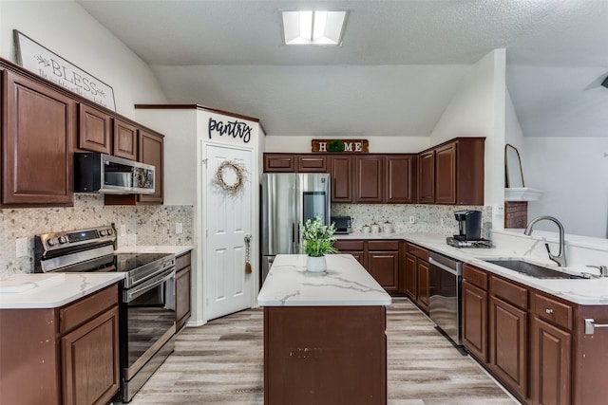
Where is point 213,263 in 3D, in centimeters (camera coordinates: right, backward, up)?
(-112, -362, -75)

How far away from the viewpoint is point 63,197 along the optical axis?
2.03 metres

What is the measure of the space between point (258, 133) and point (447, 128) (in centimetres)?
283

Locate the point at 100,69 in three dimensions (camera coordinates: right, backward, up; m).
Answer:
(-2.04, -2.93, 1.33)

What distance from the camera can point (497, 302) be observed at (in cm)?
232

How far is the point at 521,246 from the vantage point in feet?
9.51

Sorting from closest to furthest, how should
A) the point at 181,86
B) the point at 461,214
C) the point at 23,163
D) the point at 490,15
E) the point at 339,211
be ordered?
the point at 23,163, the point at 490,15, the point at 461,214, the point at 181,86, the point at 339,211

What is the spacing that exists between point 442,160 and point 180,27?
11.4 ft

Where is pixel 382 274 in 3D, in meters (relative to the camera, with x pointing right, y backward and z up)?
(1.18, -4.41, -1.09)

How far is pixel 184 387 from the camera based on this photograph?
2334mm

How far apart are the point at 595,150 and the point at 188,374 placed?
21.3ft

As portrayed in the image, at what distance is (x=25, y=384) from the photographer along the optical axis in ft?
5.04

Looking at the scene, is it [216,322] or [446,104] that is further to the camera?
[446,104]

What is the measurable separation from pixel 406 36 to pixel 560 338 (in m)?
3.01

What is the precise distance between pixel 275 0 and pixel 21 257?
2861 millimetres

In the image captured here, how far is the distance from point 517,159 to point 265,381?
4.22 meters

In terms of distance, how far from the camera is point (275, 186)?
4.19 metres

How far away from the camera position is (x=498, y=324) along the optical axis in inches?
90.9

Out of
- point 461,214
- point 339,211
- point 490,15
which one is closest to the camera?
point 490,15

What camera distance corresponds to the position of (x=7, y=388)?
1.51 metres

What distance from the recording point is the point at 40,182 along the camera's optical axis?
1854 millimetres

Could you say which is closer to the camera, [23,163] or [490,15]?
[23,163]
